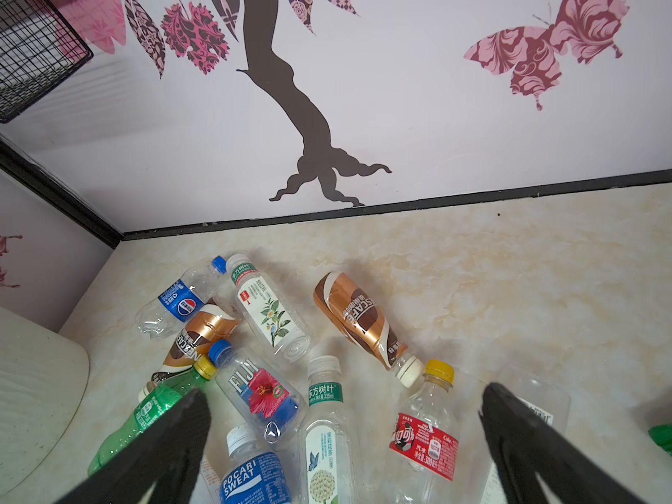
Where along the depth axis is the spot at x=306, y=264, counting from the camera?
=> Roughly 50.0cm.
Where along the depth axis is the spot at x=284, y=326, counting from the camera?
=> Roughly 37.4cm.
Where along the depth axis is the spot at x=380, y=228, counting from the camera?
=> Roughly 49.7cm.
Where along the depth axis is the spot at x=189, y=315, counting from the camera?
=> Roughly 48.5cm.
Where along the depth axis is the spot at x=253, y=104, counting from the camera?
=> Roughly 44.7cm.
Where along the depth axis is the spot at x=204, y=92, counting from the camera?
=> Roughly 43.8cm.
